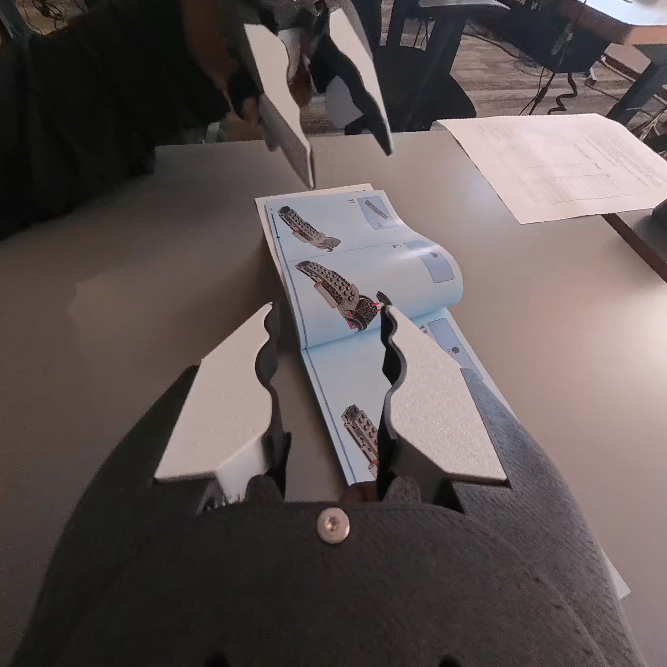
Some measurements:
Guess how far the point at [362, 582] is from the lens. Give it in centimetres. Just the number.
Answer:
4.4
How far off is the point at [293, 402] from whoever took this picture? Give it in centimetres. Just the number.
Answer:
18.9
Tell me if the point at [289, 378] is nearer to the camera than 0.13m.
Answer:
no
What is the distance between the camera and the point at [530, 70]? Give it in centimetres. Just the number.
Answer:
252.9
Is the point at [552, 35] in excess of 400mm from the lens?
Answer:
yes
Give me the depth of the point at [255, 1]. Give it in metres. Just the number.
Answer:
0.181
